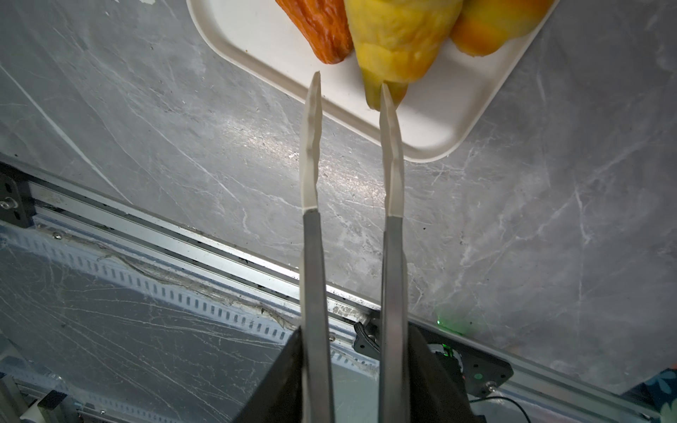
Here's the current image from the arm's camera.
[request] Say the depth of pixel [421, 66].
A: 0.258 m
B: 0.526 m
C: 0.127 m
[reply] C
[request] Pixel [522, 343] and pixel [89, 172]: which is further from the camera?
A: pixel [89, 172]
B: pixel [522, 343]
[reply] B
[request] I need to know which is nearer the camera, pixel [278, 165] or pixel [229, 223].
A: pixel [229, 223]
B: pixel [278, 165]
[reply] B
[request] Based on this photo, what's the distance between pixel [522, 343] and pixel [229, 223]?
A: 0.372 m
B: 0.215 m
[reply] A
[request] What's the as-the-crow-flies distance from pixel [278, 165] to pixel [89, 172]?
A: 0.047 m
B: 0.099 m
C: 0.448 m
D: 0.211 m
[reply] D
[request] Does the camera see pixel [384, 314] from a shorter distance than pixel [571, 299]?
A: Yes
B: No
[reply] A
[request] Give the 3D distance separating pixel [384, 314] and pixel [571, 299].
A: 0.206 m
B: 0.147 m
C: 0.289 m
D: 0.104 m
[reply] C
